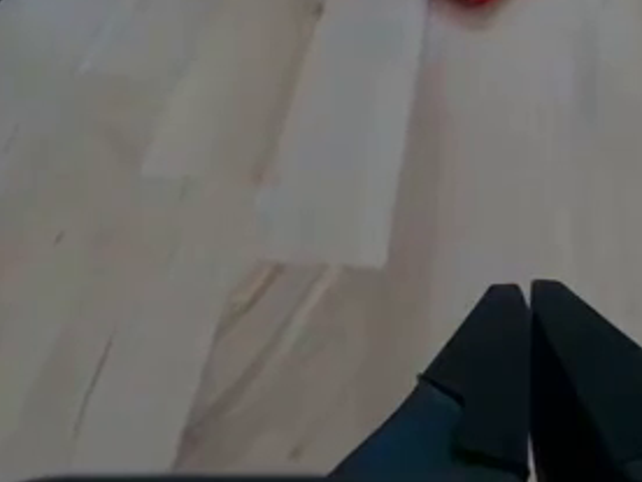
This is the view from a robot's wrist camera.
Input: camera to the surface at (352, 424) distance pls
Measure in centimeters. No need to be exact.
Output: 20
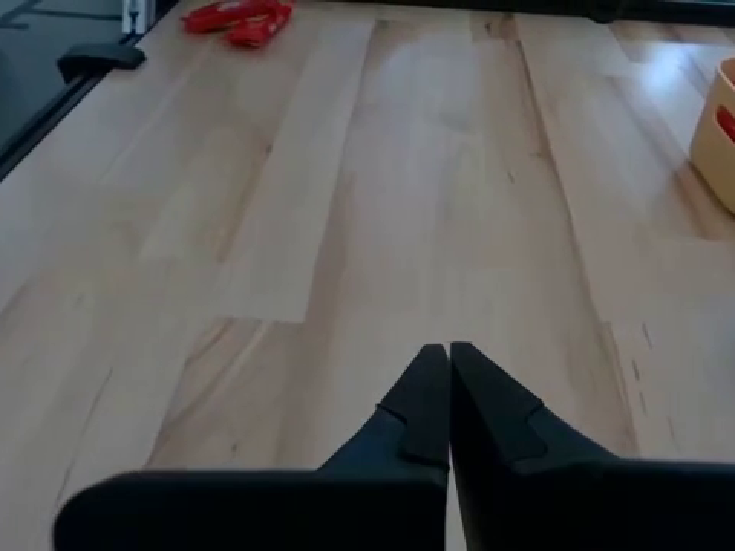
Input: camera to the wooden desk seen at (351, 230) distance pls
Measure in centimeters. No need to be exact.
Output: 27
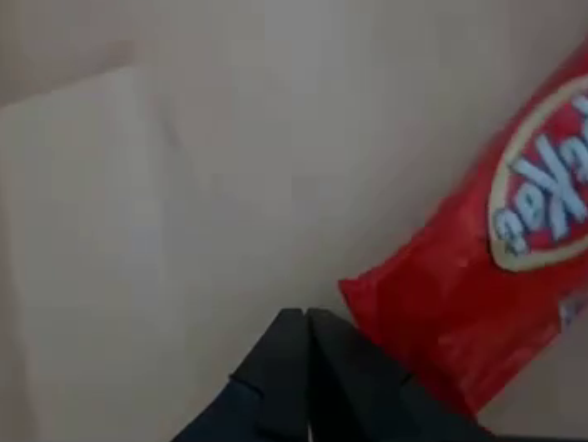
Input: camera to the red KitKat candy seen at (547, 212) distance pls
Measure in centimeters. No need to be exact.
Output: 9
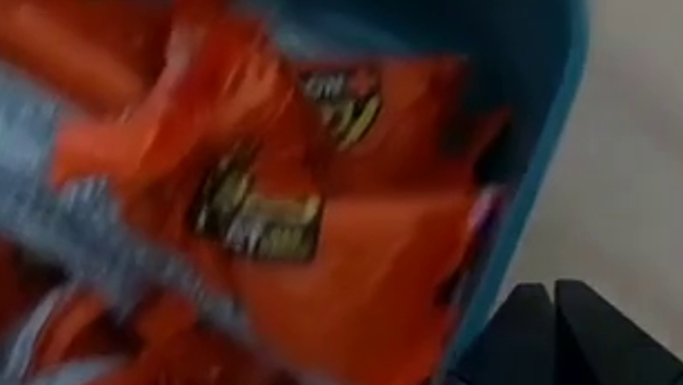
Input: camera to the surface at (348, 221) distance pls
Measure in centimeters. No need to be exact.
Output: 11
